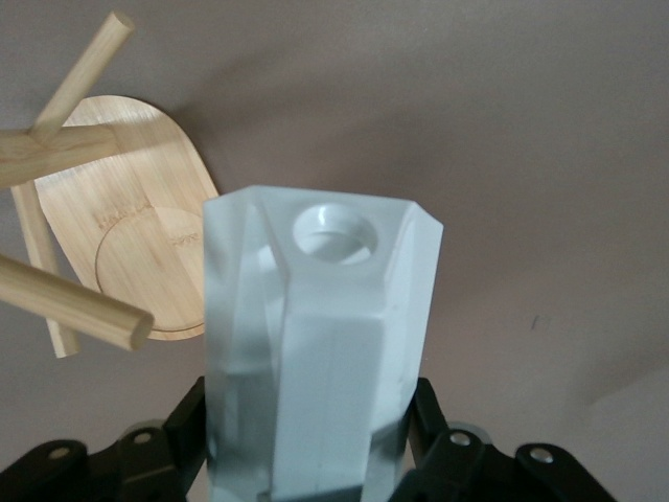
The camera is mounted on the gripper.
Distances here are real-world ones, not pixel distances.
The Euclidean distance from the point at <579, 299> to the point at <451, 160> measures ten inches.
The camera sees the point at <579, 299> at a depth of twenty inches.
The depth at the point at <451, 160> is sixteen inches.
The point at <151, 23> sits twelve inches from the camera.
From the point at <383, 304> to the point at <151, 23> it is thirteen inches.
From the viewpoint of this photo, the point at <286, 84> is fourteen inches away.
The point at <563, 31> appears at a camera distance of fifteen inches.
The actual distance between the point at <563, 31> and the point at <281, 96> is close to eleven inches.
